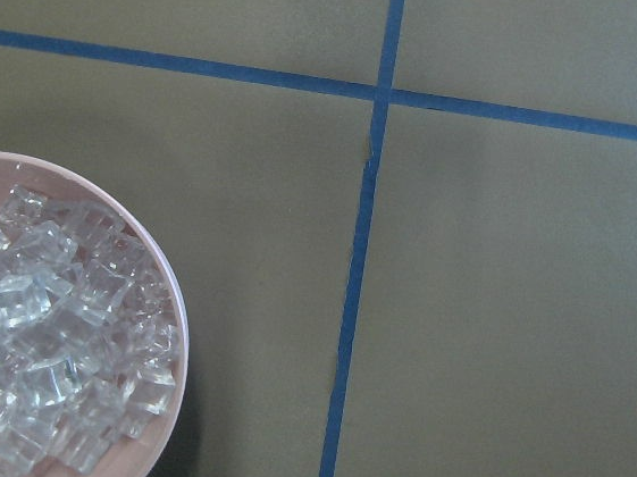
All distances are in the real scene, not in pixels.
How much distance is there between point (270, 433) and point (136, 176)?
19.8cm

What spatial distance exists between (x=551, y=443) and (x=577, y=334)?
78 mm

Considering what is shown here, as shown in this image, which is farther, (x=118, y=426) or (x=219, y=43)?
(x=219, y=43)

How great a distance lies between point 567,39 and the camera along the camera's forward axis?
35.9cm

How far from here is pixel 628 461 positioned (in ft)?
1.20

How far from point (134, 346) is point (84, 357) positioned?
0.03 meters

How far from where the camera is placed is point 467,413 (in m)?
0.36

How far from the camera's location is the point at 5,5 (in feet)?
1.16

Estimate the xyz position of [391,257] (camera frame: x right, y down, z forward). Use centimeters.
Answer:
(5.0, 1.3, 36.0)

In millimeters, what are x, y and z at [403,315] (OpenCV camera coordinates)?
(59, 53, 361)

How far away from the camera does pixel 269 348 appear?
0.36 metres

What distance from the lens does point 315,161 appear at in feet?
1.18

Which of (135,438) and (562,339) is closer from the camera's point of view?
(135,438)

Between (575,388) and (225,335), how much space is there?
0.804 ft

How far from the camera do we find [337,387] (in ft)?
1.18

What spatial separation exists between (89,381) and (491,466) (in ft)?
0.89

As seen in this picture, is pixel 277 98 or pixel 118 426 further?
pixel 277 98

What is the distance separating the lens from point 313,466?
0.36m

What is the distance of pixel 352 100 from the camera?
0.36 metres

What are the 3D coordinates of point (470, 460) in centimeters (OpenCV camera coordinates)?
(10.6, 15.4, 36.3)

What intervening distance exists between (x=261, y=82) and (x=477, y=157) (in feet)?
0.51
